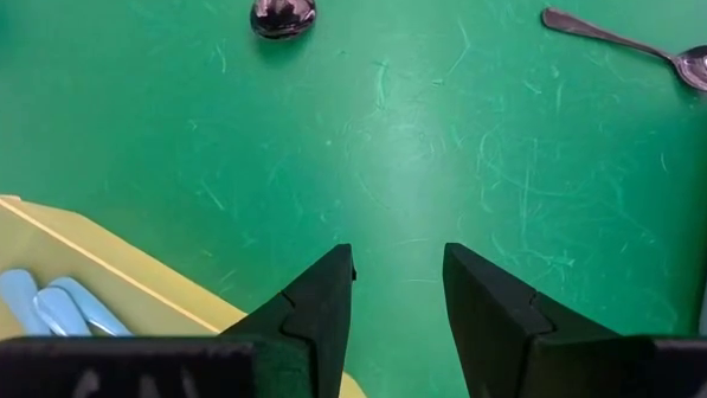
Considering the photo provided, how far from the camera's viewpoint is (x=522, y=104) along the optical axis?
29.2 cm

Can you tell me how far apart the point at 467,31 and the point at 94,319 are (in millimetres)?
326

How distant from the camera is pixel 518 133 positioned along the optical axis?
291mm

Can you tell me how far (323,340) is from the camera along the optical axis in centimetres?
7.0

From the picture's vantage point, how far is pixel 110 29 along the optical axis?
26.0cm

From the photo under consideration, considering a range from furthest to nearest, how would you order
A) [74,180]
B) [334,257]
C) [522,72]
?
1. [522,72]
2. [74,180]
3. [334,257]

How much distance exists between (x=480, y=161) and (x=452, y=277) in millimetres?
209

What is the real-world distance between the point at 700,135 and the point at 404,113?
0.248m

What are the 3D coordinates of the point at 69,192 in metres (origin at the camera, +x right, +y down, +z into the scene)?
(-0.187, -0.004, 0.253)

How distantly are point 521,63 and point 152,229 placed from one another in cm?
29.3

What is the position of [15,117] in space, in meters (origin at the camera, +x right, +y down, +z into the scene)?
(-0.221, -0.053, 0.252)

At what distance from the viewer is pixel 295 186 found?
0.887 ft

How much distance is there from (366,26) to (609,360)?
27.7cm

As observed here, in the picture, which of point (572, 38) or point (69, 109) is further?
point (572, 38)

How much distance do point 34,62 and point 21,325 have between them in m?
0.171

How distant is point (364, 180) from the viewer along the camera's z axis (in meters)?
0.276

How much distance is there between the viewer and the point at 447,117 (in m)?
0.285

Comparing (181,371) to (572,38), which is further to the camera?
(572,38)

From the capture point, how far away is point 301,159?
0.272 m

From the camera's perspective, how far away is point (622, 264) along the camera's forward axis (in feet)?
0.978

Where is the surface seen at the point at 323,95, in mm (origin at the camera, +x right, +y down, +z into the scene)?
(-21, -74, 275)

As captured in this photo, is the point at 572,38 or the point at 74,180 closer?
the point at 74,180

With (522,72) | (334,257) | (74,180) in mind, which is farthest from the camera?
(522,72)
